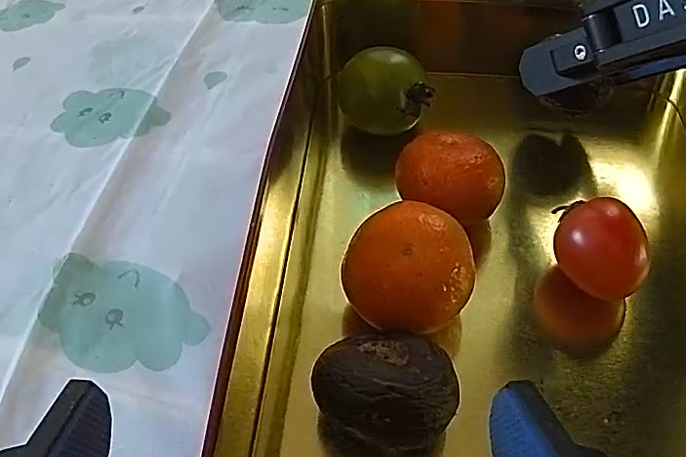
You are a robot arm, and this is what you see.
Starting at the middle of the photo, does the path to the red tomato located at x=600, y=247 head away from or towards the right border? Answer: towards
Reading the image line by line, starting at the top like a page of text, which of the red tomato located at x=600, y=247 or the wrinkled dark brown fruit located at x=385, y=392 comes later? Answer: the wrinkled dark brown fruit
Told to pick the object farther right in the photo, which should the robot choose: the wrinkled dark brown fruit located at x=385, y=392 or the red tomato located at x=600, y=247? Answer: the red tomato
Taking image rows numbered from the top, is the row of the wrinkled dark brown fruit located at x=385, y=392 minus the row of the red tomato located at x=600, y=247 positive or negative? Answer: positive
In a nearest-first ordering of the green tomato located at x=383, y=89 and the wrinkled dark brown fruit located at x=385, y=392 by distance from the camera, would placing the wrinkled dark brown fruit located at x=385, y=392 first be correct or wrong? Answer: correct
